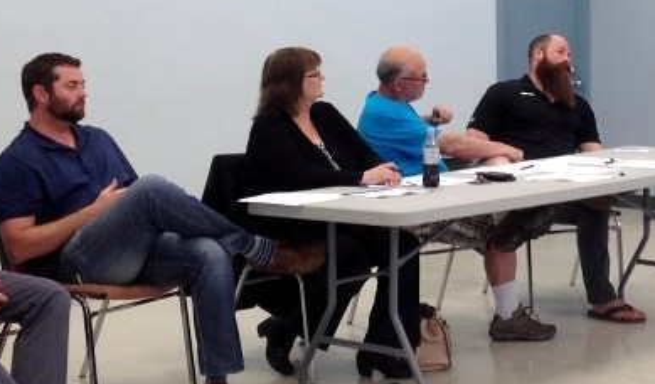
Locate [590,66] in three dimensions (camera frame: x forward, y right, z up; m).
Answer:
(9.22, 1.62, 0.78)

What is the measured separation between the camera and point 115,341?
586 centimetres

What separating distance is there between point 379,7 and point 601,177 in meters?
2.99

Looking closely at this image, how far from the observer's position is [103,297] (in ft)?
15.4

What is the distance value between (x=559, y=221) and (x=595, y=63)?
3380mm

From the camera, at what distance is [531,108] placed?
6.02m

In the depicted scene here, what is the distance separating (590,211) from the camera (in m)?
5.89

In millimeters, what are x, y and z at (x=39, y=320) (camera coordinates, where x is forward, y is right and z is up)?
(4326, -814, -364)

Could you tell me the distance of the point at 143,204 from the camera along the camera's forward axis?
4547 millimetres

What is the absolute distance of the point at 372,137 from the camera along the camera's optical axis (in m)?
5.66

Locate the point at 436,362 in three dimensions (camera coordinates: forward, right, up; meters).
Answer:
(5.22, 0.38, -0.59)

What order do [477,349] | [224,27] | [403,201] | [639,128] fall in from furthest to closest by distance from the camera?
[639,128] → [224,27] → [477,349] → [403,201]

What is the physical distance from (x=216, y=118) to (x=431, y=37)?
1.53 meters

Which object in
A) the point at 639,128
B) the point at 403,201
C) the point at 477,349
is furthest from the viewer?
the point at 639,128

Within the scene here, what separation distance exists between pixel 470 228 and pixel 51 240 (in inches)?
65.6

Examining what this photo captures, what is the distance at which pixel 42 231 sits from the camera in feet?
15.1

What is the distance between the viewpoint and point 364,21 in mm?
7867

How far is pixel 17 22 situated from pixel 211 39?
104 centimetres

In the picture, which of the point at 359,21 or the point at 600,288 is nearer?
the point at 600,288

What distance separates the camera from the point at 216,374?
465 centimetres

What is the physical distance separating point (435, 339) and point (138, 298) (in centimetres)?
104

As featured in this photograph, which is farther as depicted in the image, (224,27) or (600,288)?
(224,27)

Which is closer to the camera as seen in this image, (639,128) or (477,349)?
(477,349)
